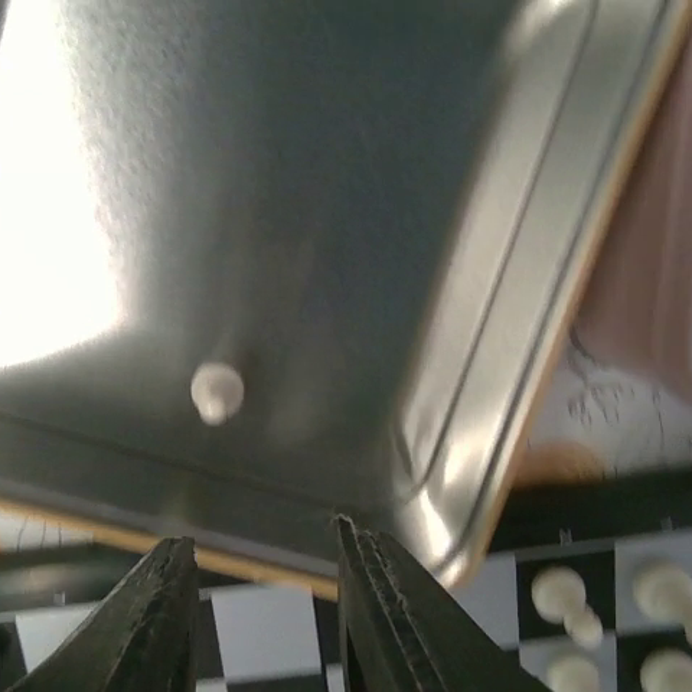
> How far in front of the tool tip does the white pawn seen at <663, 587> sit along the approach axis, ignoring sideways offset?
73 millimeters
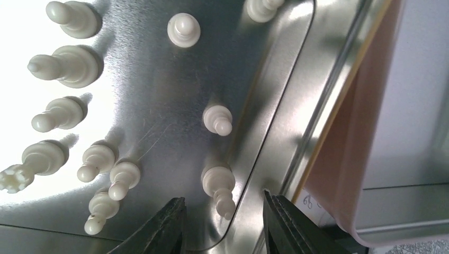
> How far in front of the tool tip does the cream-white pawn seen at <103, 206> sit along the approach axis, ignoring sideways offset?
23 millimeters
